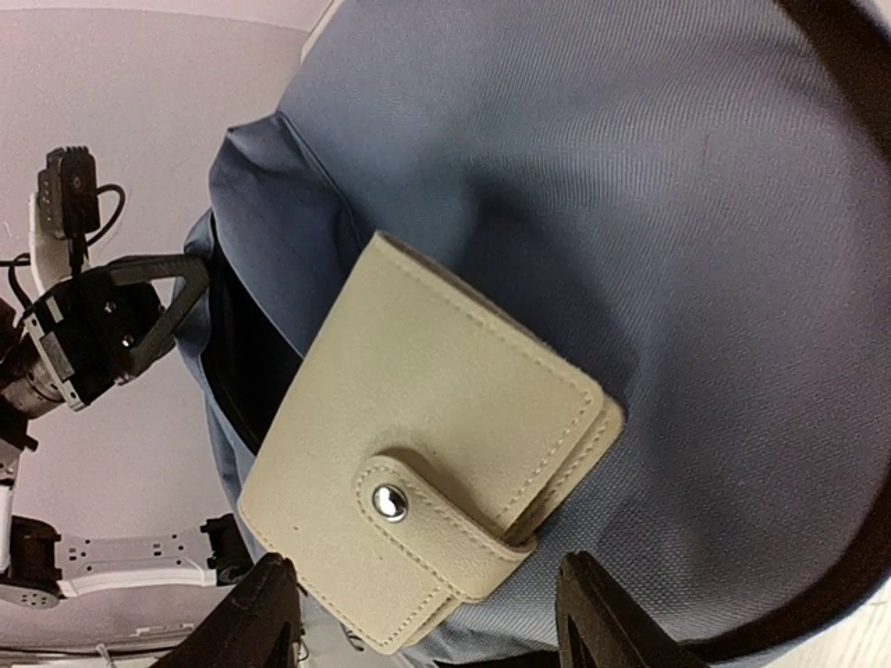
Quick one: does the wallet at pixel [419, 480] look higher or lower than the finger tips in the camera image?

Higher.

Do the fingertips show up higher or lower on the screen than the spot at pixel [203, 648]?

Higher.

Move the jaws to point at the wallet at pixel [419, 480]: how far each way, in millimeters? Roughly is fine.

Left by 6 millimetres and up by 8 millimetres.

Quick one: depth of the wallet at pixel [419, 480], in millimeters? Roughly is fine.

Around 110 millimetres.

